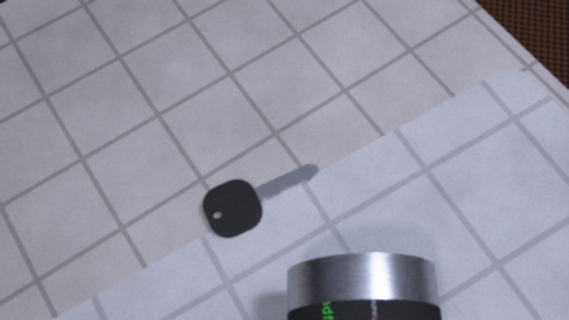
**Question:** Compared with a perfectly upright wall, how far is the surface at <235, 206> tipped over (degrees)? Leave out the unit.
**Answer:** 90

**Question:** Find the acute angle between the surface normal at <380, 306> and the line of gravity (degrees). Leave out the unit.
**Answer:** 6

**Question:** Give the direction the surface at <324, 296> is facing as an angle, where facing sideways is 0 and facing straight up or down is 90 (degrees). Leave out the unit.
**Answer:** 57

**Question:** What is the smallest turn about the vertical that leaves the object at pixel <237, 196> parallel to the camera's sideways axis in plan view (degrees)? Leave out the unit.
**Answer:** 26

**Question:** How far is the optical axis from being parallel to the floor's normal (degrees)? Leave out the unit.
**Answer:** 24

